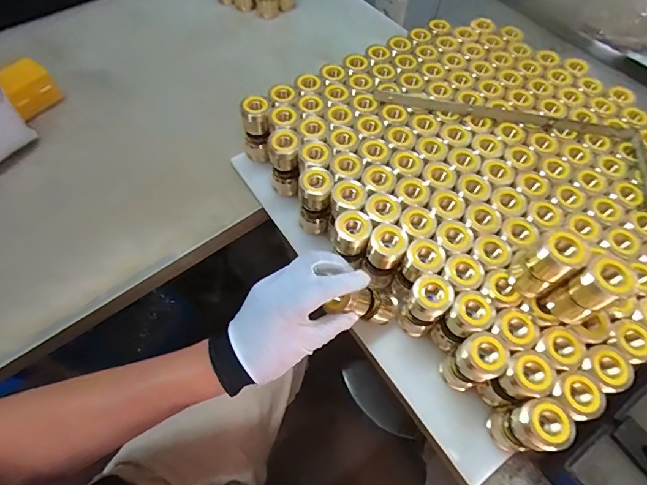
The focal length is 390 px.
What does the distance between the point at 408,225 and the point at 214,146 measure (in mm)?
372

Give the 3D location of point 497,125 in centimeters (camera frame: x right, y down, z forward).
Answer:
(22.8, -15.3, 51.5)

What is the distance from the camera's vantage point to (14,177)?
545mm

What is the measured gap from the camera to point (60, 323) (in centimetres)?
45.0

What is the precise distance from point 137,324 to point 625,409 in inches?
43.76

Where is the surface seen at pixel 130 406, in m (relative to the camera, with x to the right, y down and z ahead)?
(-0.172, 0.146, 0.349)

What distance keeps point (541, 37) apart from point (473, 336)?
646mm

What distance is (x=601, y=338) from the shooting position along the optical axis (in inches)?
15.00

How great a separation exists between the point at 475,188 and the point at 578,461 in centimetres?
29.4

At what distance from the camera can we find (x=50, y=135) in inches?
23.52

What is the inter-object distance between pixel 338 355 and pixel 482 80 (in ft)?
2.733

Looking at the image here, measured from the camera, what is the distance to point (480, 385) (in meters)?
0.433

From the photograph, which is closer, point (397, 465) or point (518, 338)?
point (518, 338)

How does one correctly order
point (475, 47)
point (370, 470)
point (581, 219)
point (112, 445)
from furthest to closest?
point (370, 470) → point (475, 47) → point (581, 219) → point (112, 445)

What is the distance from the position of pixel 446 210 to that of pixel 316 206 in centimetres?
15.2

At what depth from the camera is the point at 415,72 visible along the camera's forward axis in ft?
1.862

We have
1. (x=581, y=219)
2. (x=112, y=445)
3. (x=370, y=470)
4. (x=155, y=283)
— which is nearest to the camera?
(x=112, y=445)

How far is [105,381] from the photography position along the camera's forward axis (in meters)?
0.371

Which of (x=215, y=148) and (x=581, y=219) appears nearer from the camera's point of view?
(x=581, y=219)

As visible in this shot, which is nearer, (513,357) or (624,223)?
(513,357)

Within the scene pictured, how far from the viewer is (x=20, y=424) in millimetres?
335

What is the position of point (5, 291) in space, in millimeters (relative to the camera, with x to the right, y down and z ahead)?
(-381, 58, 471)

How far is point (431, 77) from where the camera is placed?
56.0 cm
